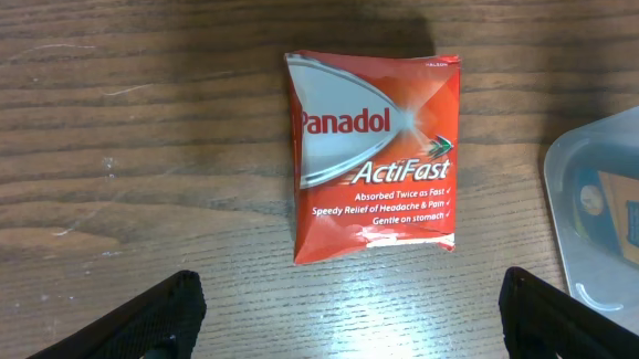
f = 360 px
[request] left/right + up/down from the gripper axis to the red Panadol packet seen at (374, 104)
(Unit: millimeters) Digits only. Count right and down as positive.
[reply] [13, -31]
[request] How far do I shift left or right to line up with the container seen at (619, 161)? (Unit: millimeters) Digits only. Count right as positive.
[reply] 115
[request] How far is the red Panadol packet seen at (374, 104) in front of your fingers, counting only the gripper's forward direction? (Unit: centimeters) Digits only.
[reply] 6.1
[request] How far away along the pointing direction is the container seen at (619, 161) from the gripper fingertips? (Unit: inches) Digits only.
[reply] 2.4
